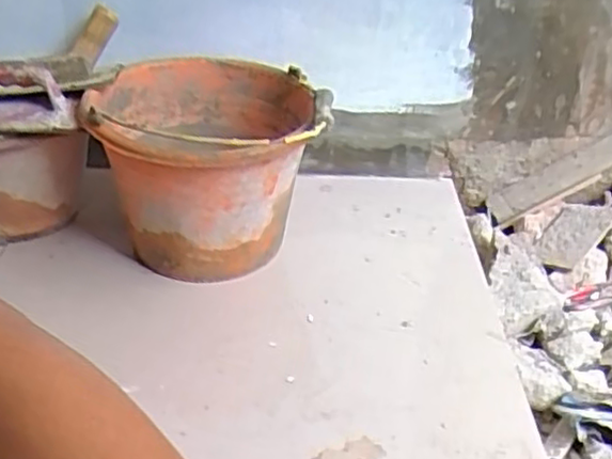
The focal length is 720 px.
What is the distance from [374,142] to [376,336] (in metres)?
0.39

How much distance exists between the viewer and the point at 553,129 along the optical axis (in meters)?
1.09

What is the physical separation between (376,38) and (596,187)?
43.4 centimetres

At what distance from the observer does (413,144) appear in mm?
1115

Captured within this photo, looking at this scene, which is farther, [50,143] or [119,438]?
[50,143]

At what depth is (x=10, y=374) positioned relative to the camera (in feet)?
0.99

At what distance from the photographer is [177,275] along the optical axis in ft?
2.92

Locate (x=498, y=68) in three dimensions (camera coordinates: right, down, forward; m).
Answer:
(0.277, -0.231, 1.051)

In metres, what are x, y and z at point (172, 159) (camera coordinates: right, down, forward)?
(-0.136, -0.071, 0.742)

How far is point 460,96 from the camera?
1094 mm

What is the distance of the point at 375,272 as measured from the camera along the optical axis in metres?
0.93

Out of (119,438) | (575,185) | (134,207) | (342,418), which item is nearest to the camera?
(119,438)

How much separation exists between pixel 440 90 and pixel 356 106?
0.419 feet

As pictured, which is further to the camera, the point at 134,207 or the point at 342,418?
the point at 134,207

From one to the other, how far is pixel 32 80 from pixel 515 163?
0.70m

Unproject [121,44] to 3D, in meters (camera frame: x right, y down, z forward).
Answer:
(-0.248, -0.248, 0.991)

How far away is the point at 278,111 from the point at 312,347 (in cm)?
32.3

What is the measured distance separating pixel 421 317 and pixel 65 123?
46.3 centimetres

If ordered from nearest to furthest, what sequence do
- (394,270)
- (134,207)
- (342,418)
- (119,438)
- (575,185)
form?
(119,438)
(342,418)
(134,207)
(394,270)
(575,185)

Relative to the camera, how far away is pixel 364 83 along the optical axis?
106.9 cm

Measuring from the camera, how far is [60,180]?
93.5cm

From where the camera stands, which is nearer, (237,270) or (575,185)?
(237,270)

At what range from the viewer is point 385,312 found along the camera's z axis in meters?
0.85
